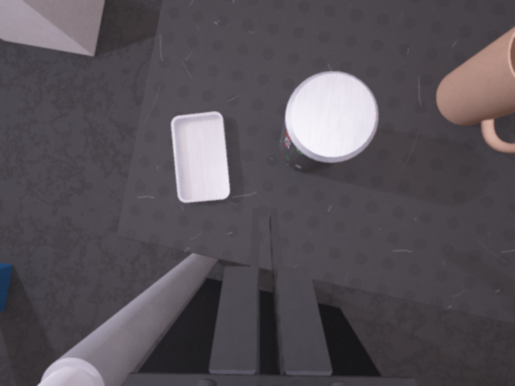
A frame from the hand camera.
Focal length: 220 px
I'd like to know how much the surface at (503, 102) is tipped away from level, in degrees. 88
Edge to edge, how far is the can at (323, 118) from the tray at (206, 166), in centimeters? 7
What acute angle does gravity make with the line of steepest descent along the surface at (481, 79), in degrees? 2
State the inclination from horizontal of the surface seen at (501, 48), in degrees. 88
